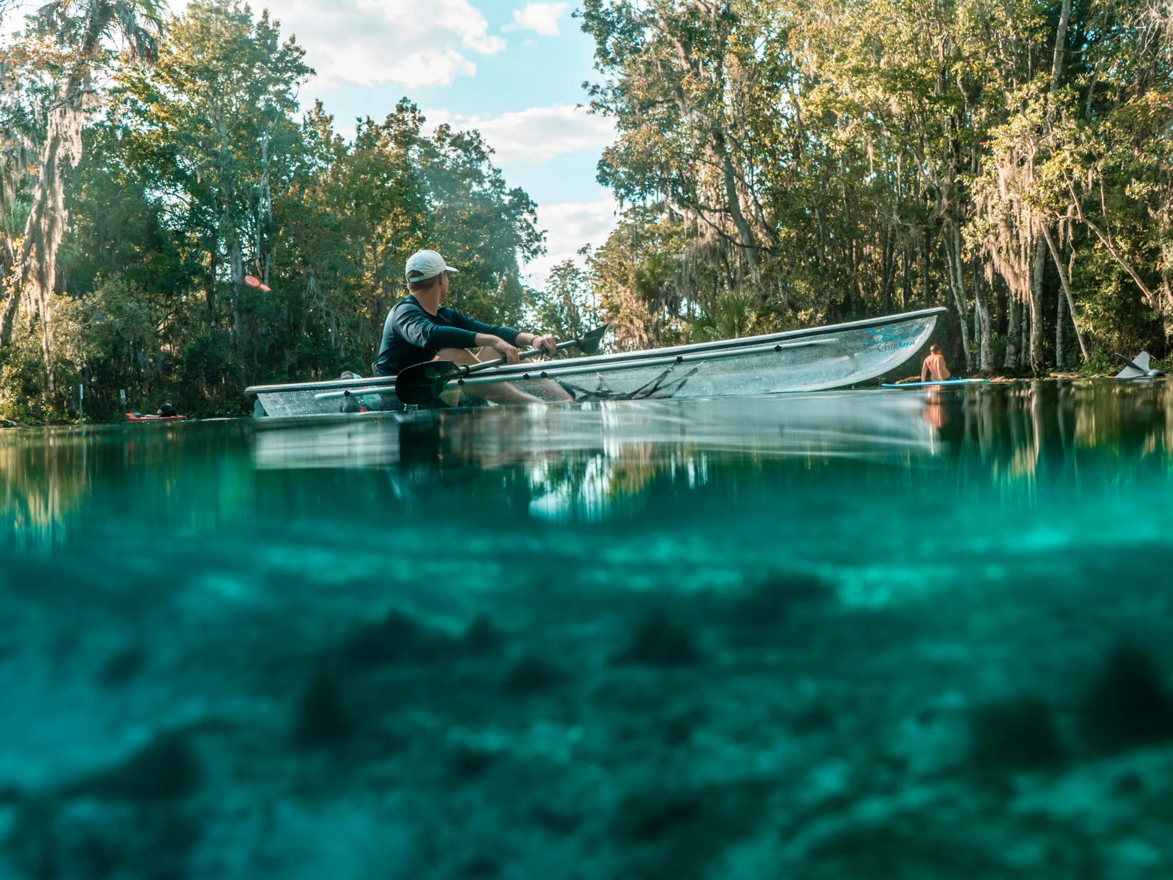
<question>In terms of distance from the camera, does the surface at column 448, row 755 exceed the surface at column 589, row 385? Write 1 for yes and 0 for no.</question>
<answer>0</answer>
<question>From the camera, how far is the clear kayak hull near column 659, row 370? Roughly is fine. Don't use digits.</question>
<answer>Four hundred sixty-nine centimetres.</answer>
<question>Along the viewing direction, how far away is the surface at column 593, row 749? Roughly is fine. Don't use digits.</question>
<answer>One hundred thirty-six centimetres.</answer>
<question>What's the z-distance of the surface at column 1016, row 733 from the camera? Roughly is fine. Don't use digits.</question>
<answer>One hundred thirty-five centimetres.</answer>
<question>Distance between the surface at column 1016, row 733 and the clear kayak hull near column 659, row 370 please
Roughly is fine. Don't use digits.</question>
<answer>Three hundred forty-one centimetres.</answer>
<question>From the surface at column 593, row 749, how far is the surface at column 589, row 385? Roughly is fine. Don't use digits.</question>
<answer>Three hundred thirty-eight centimetres.</answer>
